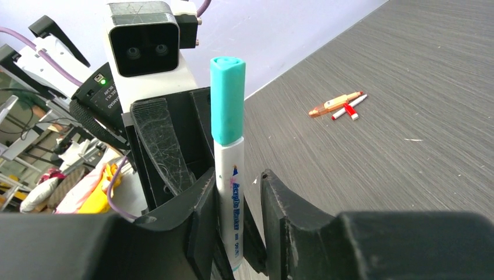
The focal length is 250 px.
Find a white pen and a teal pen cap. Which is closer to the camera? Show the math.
White pen: pixel (355, 102), depth ≈ 50.4 cm
Teal pen cap: pixel (227, 66), depth ≈ 8.2 cm
Depths: 8.2 < 50.4
Closer to the camera: teal pen cap
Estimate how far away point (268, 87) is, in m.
0.75
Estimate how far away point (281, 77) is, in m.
0.74
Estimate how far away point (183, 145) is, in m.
0.17
